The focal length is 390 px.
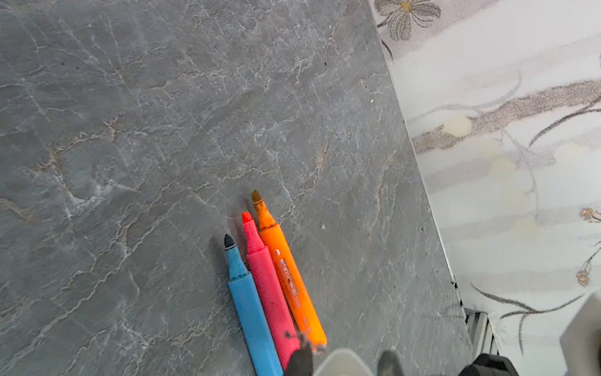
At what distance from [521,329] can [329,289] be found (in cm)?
50.0

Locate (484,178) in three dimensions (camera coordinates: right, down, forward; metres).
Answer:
(0.302, -0.016, 0.616)

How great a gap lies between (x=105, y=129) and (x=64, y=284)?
0.072 m

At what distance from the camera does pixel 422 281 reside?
50.2cm

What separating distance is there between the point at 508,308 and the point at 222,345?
1.929 feet

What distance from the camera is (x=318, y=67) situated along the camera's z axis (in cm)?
39.5

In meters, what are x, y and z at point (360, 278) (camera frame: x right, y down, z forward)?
(0.060, 0.080, 0.385)

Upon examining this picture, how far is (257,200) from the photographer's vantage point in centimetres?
27.8

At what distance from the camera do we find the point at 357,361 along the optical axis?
0.080m

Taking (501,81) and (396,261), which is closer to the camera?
(396,261)

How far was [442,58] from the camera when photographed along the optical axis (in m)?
0.593

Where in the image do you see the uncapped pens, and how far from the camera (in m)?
(270, 294), 0.261 m

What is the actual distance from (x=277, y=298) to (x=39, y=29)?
0.190 m

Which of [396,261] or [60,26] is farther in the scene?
[396,261]

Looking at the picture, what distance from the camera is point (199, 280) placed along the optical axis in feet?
0.791

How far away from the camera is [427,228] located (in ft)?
1.806

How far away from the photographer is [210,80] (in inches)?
10.81

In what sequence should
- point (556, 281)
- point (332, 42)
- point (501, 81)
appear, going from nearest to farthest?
point (332, 42) < point (501, 81) < point (556, 281)
